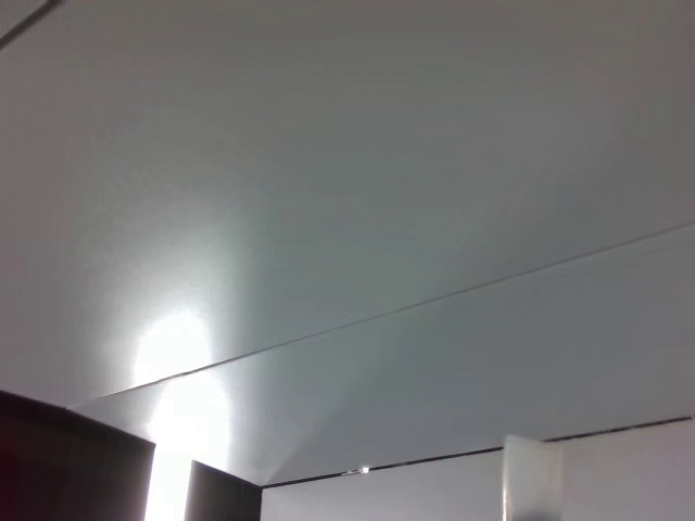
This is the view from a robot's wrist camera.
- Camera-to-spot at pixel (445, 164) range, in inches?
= 18.5
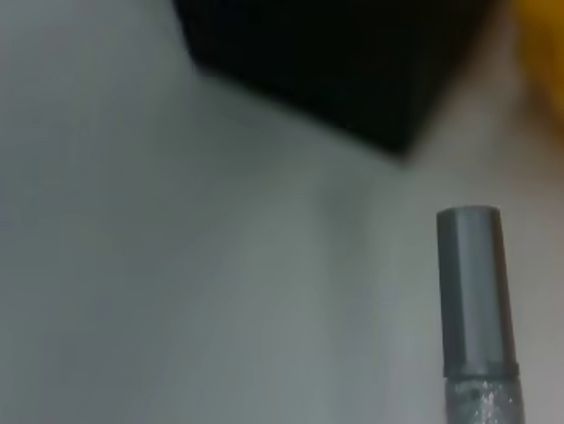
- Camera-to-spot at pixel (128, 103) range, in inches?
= 11.4
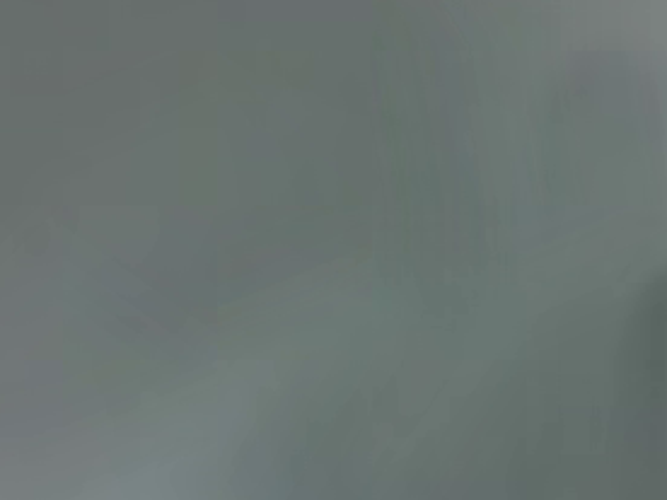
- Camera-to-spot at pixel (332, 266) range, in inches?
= 8.3
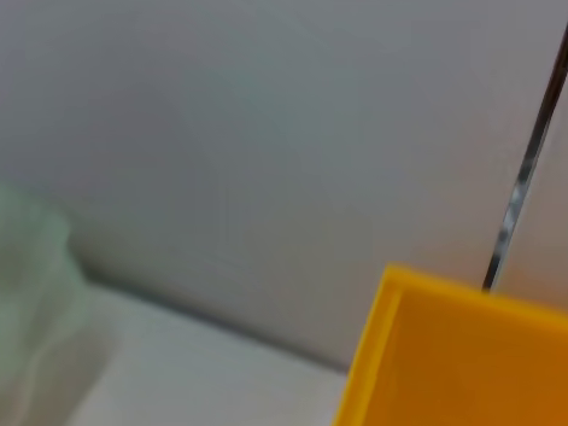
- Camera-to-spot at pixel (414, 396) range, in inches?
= 14.7
